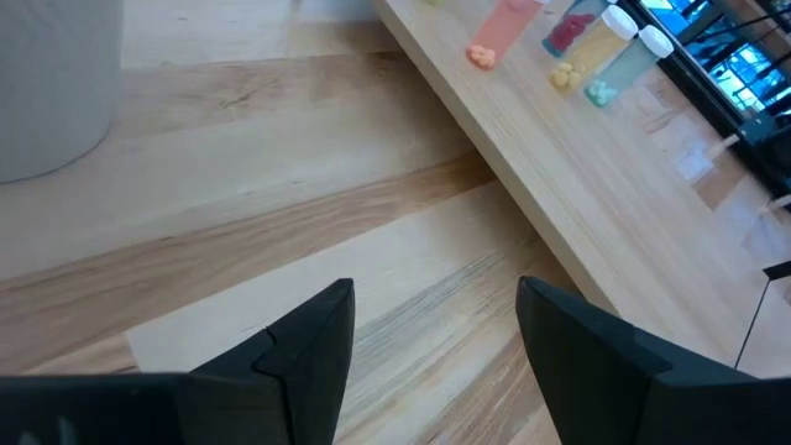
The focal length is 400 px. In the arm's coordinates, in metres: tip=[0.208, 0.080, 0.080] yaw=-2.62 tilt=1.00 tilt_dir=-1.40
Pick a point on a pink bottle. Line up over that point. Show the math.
Pink bottle: at (498, 30)
Going straight down, the gripper lands at: (323, 368)
Gap right in the picture ~ 0.073 m
Gap up in the picture ~ 0.209 m
Picture right, in the arm's axes = (cos(yaw), sin(yaw)) = (cos(-2.62), sin(-2.62)) = (-0.867, -0.498)
Picture up, in the arm's axes = (-sin(yaw), cos(yaw)) = (0.498, -0.867)
Move = gap right * picture right + gap up * picture up = 0.073 * (-0.867, -0.498) + 0.209 * (0.498, -0.867) = (0.041, -0.218) m
Target = tip + move = (0.208, 0.080) + (0.041, -0.218) = (0.249, -0.138) m
Length of the move = sqrt(0.041**2 + (-0.218)**2) = 0.222 m
Lined up to begin with (within 0.02 m)? 0.222 >= 0.02, so no
